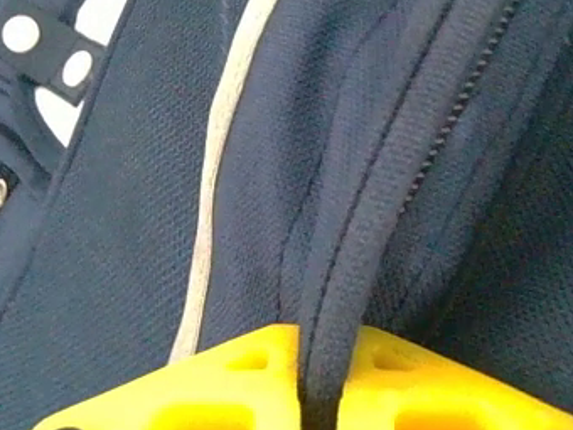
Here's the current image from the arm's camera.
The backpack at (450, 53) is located five centimetres from the end effector's fingertips.
